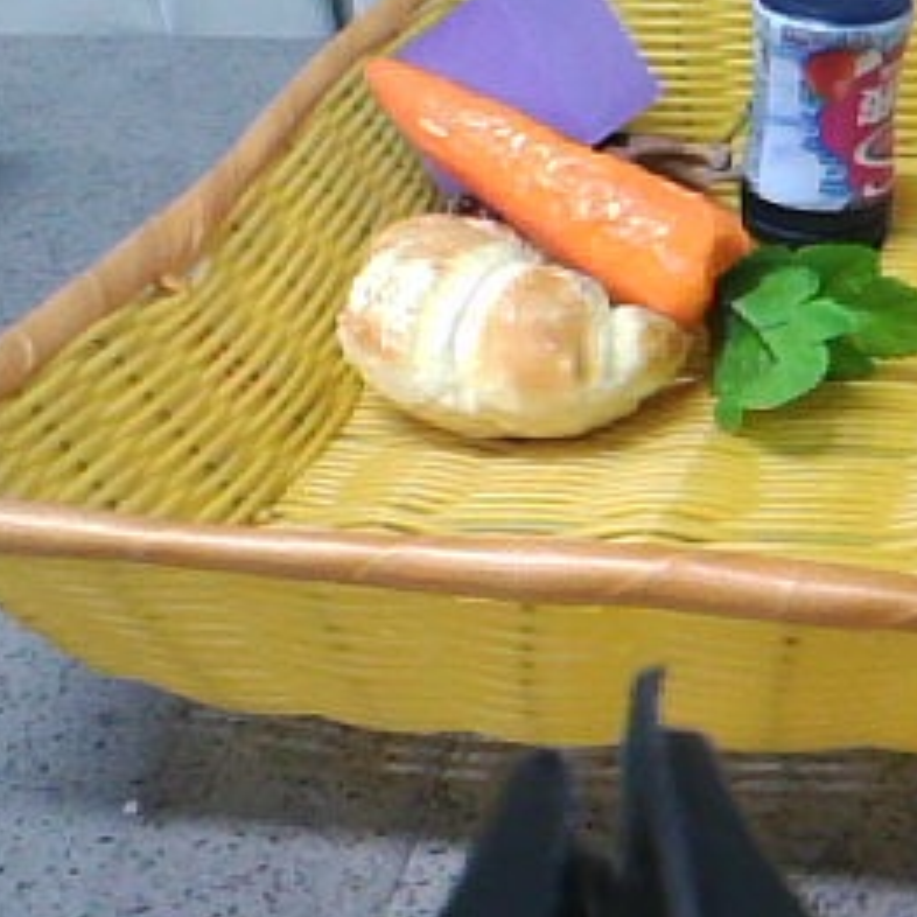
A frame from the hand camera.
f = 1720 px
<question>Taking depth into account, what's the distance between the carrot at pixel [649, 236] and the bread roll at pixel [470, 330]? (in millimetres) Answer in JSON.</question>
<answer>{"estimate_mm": 66}</answer>
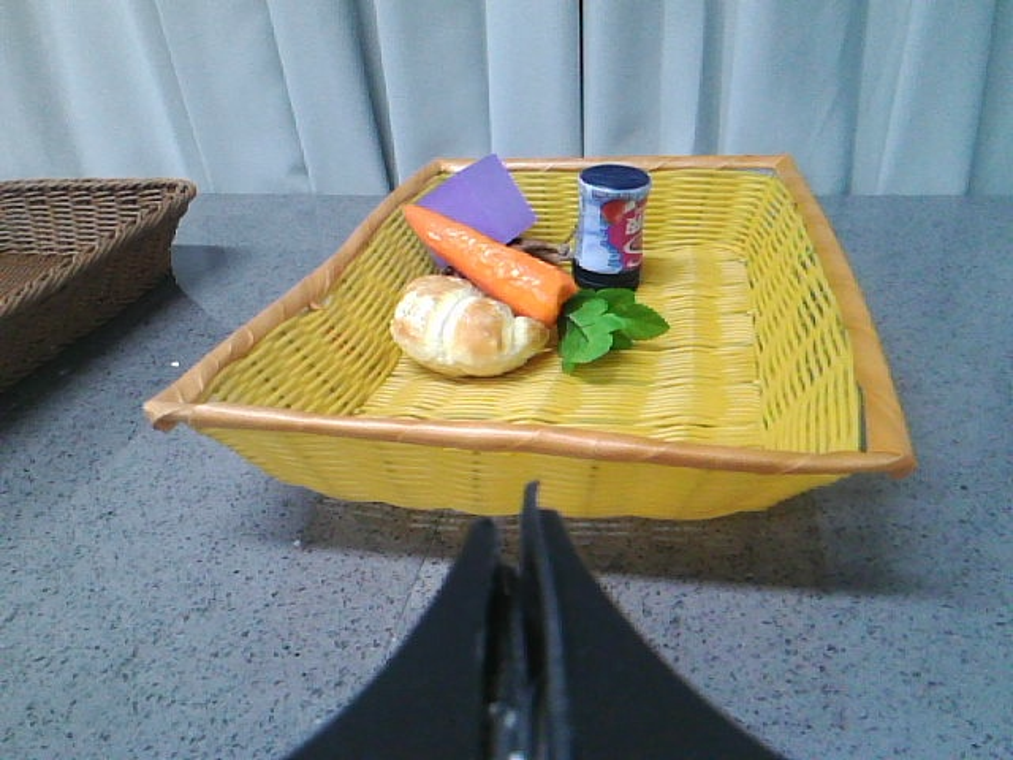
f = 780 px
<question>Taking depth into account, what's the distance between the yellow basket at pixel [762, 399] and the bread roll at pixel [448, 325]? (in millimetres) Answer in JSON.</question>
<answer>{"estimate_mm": 173}</answer>
